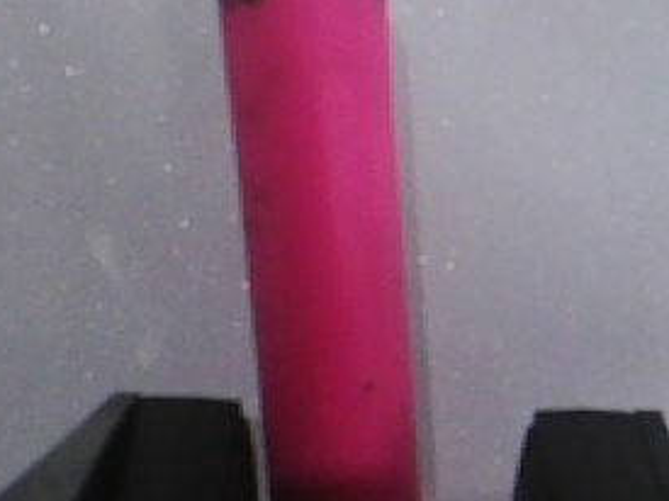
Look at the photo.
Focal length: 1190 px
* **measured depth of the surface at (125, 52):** 12.0cm
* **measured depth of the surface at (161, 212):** 12.3cm
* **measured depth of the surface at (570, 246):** 12.3cm
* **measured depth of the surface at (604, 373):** 12.6cm
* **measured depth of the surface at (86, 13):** 11.9cm
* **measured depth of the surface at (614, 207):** 12.3cm
